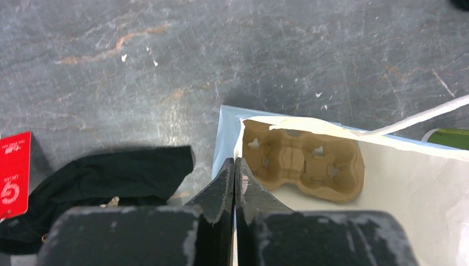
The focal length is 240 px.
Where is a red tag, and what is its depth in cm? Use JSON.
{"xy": [14, 174], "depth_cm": 34.3}
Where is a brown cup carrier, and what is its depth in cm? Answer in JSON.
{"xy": [304, 160], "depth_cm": 36.9}
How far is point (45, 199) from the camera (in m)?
0.339
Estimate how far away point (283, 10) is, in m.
0.373
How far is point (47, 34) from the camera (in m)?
0.348
